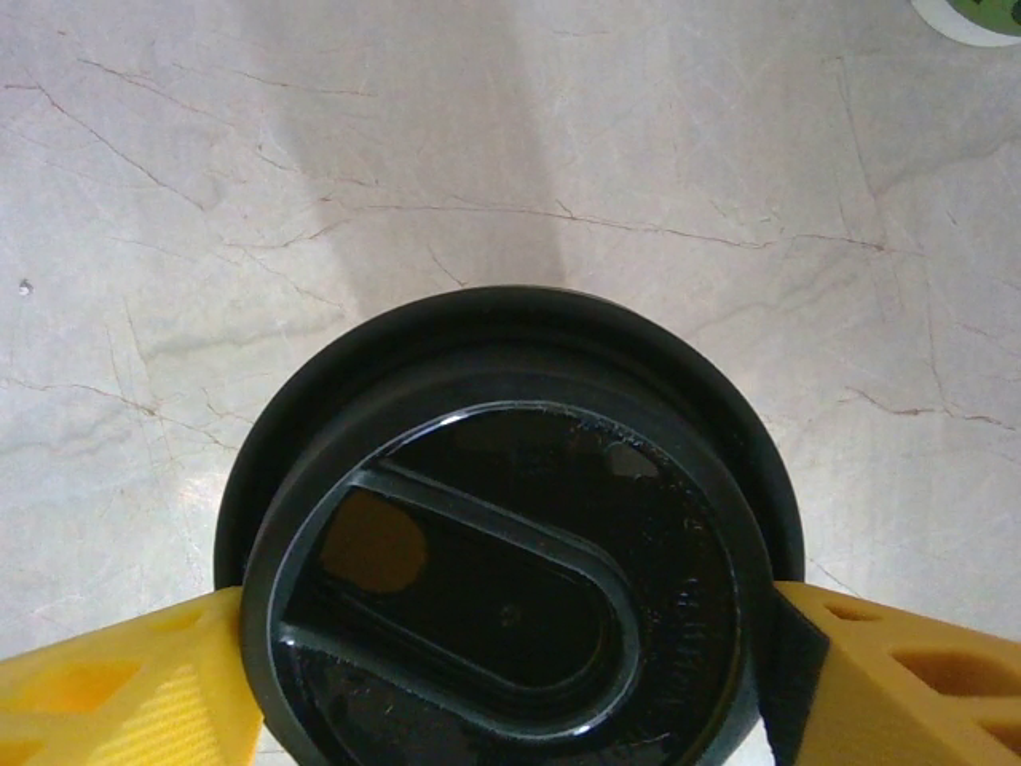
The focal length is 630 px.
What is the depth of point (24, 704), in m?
0.064
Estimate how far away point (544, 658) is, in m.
0.085
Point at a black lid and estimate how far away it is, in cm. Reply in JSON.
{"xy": [498, 514], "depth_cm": 8.0}
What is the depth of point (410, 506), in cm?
8.0
